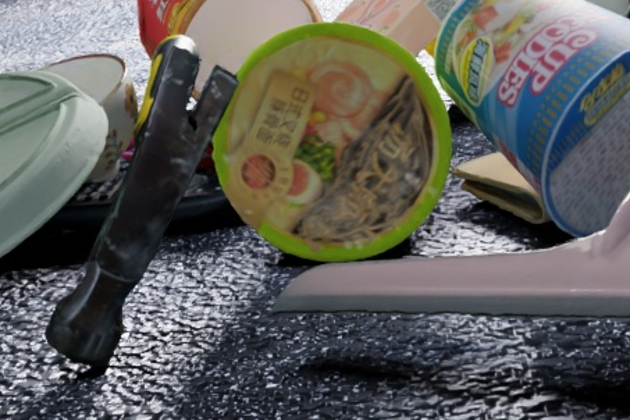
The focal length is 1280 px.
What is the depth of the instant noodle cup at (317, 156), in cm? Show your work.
Edges: (332, 22), (332, 262)
Physical span ≈ 12.1 cm
Apparent span = 262 - 22 = 240 px
Distance = focal length * physical span / apparent span = 1280 * 12.1 / 240 = 64.5 cm
